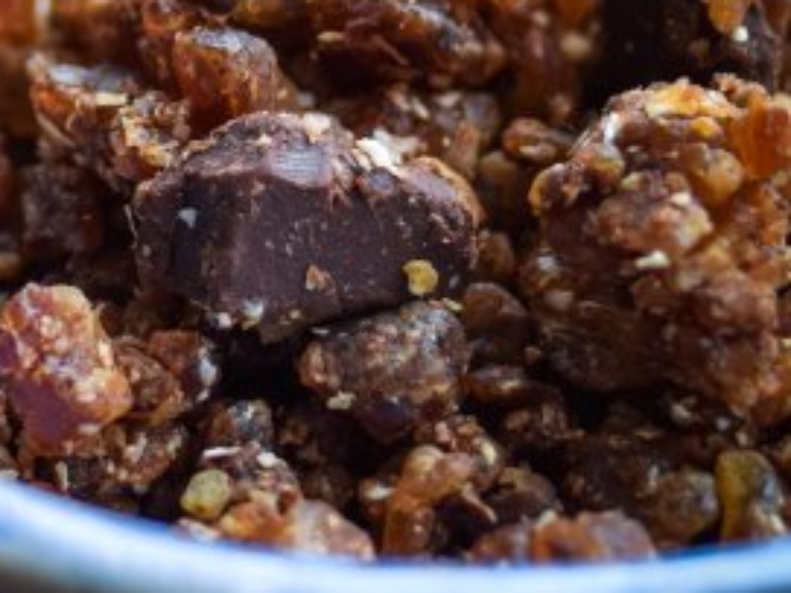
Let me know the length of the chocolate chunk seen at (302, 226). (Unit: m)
0.02

